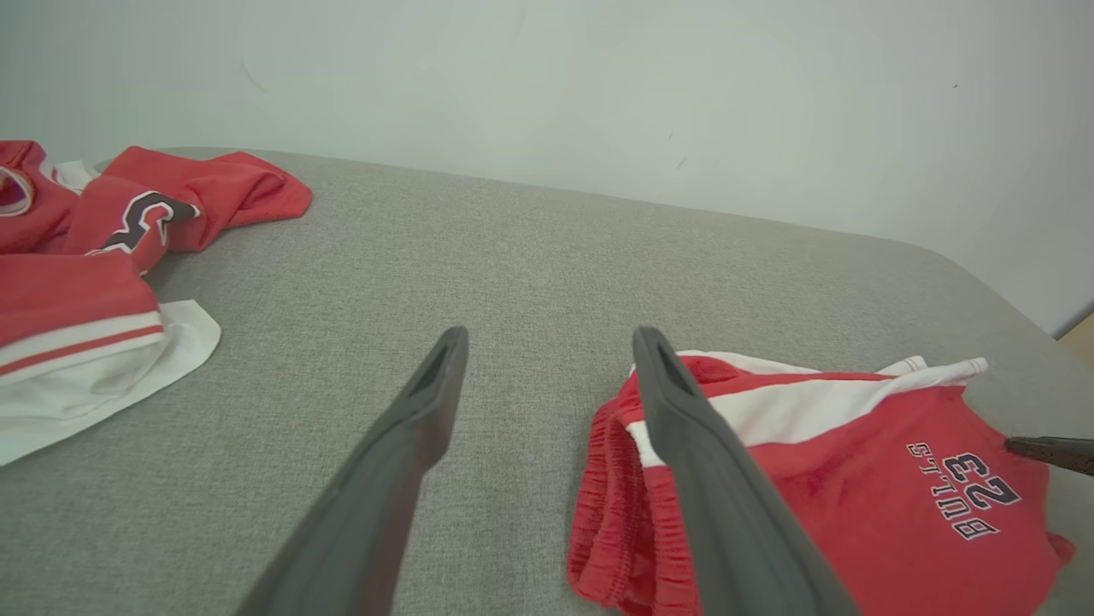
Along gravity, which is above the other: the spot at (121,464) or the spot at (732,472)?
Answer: The one that's higher is the spot at (732,472).
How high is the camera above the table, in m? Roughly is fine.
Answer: The lens's height over the table is 0.20 m.
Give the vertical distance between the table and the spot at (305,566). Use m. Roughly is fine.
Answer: Relative to the table, the height of the spot at (305,566) is 0.13 m.
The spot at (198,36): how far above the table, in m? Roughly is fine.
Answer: Relative to the table, the height of the spot at (198,36) is 0.03 m.
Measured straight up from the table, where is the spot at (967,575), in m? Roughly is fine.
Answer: Relative to the table, the height of the spot at (967,575) is 0.00 m.
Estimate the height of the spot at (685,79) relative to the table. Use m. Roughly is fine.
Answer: Measured up from the table, the spot at (685,79) is at 0.06 m.
